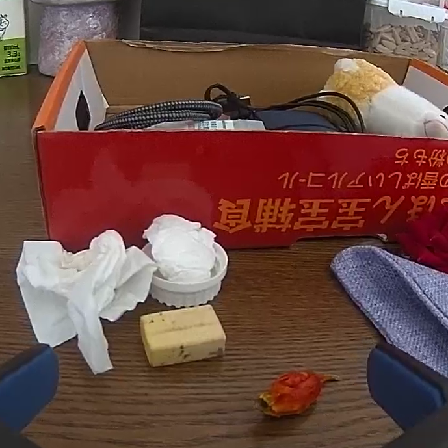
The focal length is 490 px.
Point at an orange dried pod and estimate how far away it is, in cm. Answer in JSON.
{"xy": [293, 395], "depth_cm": 16.6}
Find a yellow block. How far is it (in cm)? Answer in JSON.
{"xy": [183, 336], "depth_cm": 19.1}
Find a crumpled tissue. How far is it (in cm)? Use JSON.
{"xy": [82, 287], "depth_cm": 18.9}
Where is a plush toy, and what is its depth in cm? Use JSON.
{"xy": [387, 99], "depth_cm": 34.6}
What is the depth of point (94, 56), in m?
0.41
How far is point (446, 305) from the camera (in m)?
0.20
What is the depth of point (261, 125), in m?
0.30
